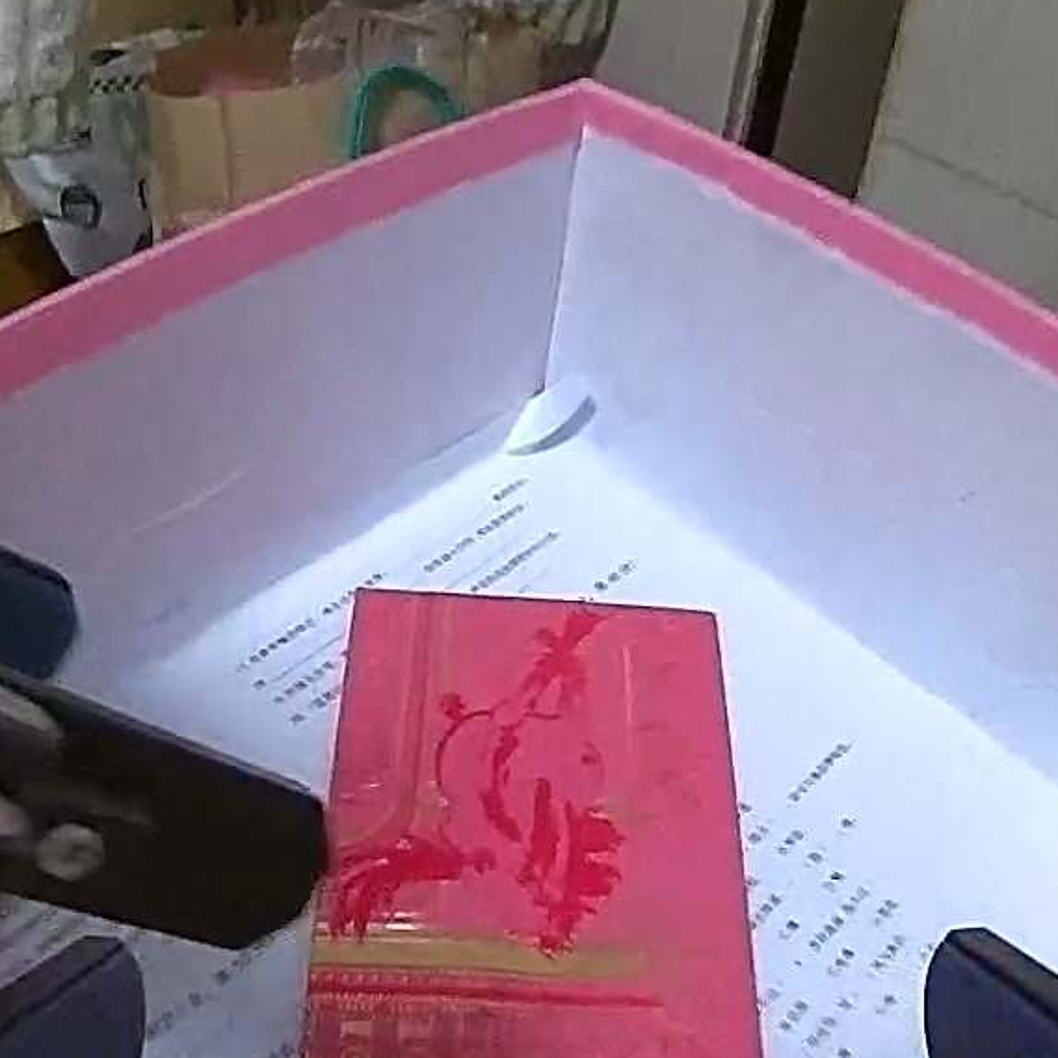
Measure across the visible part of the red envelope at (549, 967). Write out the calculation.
Actual size ~ 9.1 cm
Endpoints: (309, 964), (753, 971)
Size in pixels = sqrt((753 - 309)**2 + (971 - 964)**2) = 444 px
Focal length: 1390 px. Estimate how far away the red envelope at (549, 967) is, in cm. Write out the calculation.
Distance from the camera = focal length * actual size / size in pixels = 1390 * 9.1 / 444 = 28.5 cm
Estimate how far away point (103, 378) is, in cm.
25.6
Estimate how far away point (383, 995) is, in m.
0.267
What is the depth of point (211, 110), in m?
0.995
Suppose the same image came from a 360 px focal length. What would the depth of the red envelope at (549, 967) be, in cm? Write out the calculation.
Distance from the camera = focal length * actual size / size in pixels = 360 * 9.1 / 444 = 7.4 cm
